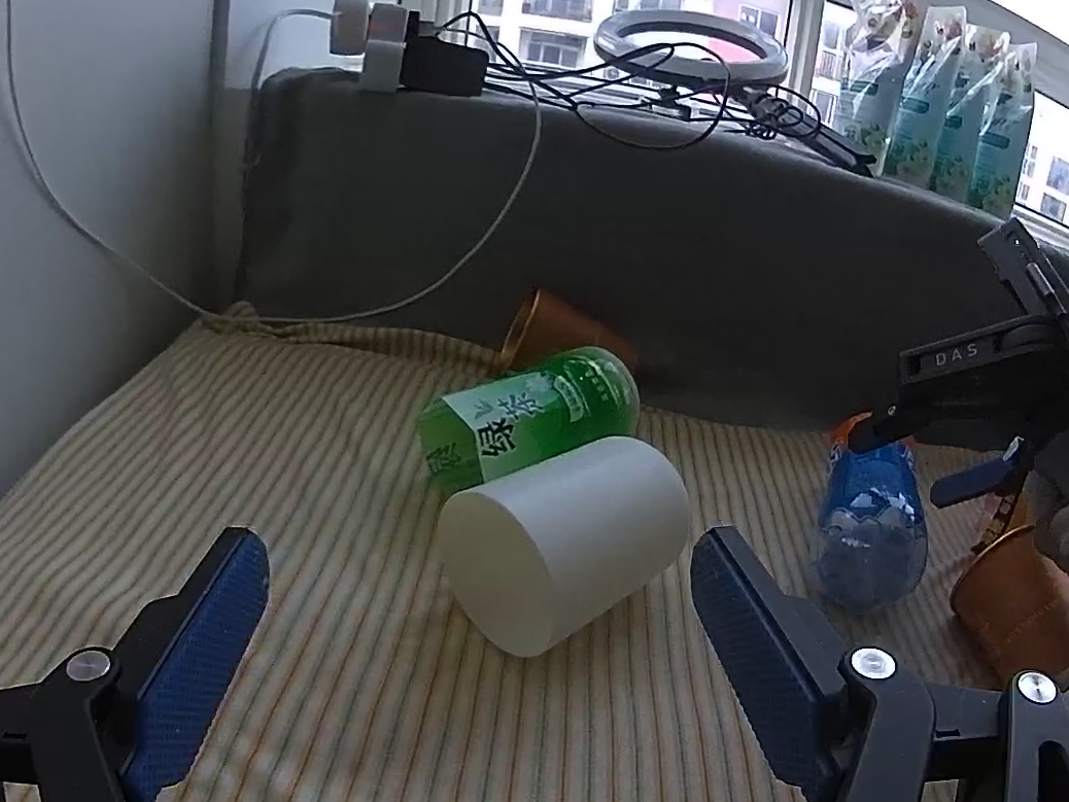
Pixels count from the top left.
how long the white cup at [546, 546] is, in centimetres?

11.1 cm

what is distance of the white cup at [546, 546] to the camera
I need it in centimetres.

22.0 cm

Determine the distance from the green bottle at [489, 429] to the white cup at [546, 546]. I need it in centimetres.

9.3 cm

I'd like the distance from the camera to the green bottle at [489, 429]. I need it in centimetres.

30.5 cm

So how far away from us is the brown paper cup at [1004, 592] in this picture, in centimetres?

22.1 cm

